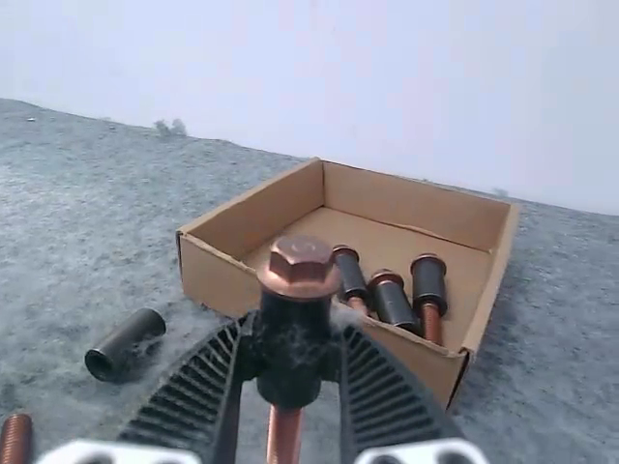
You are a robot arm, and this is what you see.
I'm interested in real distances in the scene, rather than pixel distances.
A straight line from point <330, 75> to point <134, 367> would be 0.315 m long.
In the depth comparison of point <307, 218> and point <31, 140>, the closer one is point <307, 218>.
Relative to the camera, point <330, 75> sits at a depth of 0.412 m.
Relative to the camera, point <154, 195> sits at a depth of 0.358 m.
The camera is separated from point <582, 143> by 0.362 m.
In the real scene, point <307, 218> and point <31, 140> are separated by 0.334 m, point to point.
